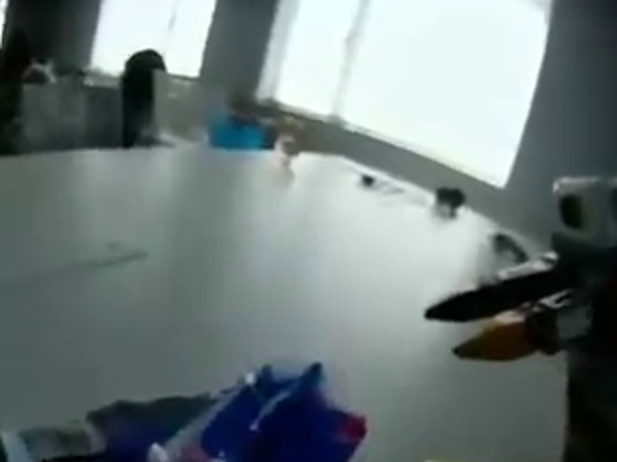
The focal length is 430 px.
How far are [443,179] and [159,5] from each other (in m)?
2.844

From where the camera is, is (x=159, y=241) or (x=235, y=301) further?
(x=159, y=241)

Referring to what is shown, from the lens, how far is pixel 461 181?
231.6 centimetres

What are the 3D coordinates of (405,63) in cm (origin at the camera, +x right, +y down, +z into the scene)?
(61.3, -102.3, 240.4)

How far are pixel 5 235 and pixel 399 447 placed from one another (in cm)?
54.0

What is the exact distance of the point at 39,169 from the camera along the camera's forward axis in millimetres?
762

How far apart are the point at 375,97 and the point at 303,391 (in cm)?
245.8

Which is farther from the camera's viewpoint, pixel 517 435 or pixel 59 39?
pixel 59 39

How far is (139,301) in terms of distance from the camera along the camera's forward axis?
1.391 ft

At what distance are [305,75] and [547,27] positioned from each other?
1601 mm

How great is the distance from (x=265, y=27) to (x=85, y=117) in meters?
1.732

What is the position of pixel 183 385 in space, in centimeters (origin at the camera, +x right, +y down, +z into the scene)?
(-10.3, 12.8, 32.7)

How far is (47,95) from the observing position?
1.342 metres

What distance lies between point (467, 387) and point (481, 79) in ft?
7.193

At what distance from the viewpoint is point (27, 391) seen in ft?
0.835

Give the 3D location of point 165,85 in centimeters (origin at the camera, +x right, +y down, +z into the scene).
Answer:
(-62.1, -68.5, 178.5)

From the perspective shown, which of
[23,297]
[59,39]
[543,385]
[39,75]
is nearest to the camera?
[23,297]

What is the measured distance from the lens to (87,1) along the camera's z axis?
3762 millimetres

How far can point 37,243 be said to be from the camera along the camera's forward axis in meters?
0.475

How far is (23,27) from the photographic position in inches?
171.89

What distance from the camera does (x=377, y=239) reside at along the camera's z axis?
0.907 metres

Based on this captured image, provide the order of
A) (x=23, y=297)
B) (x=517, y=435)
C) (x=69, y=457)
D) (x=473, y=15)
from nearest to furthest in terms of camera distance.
1. (x=69, y=457)
2. (x=23, y=297)
3. (x=517, y=435)
4. (x=473, y=15)

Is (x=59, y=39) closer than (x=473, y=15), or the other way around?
(x=473, y=15)
